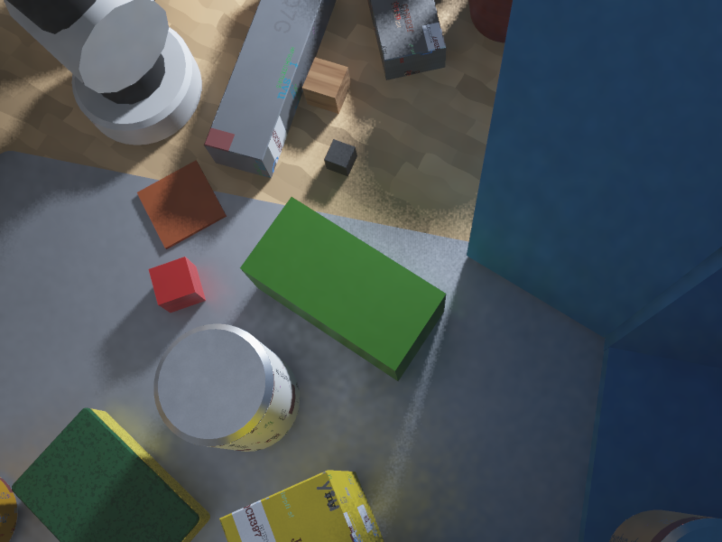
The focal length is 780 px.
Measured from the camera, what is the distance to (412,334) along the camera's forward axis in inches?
20.38

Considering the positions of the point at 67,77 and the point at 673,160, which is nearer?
the point at 673,160

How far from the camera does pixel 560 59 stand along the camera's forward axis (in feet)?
0.938

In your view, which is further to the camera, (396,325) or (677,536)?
(396,325)

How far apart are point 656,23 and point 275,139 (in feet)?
1.302

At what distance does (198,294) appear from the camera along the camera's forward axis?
577 millimetres

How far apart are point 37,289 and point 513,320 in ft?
1.208

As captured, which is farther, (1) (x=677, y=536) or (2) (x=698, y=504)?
(2) (x=698, y=504)

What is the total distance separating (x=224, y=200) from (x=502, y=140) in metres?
0.299

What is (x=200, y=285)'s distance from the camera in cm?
59.7

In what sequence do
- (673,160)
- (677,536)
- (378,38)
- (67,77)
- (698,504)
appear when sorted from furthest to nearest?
(67,77) > (378,38) > (698,504) > (677,536) > (673,160)

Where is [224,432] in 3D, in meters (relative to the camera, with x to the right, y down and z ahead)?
(-0.081, 0.095, 0.461)

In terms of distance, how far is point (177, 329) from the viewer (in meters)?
0.594

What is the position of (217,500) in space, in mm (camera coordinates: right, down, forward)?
(-103, 165, 559)

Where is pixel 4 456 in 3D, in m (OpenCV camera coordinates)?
(-0.264, 0.138, 0.580)

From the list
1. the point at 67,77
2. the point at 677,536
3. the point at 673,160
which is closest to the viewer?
the point at 673,160

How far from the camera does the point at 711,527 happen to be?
1.348ft

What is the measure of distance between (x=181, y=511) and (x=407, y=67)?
372 millimetres

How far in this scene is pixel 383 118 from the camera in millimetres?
626

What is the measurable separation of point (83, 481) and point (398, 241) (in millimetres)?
282

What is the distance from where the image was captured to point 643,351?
0.538 m

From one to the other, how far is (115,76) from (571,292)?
1.130 feet

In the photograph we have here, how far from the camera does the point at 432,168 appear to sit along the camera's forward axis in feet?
2.008
